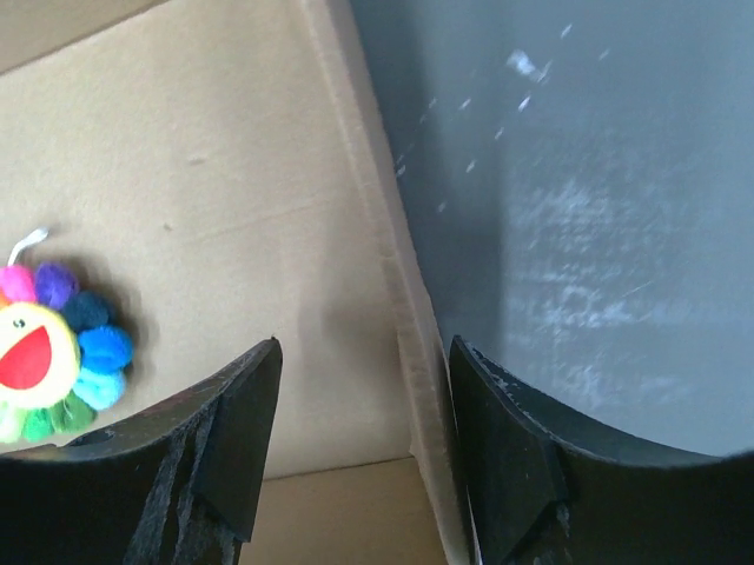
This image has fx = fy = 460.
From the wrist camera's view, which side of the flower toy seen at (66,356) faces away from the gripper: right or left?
left
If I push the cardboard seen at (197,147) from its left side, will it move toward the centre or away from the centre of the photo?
toward the centre
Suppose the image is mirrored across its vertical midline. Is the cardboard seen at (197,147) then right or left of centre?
right
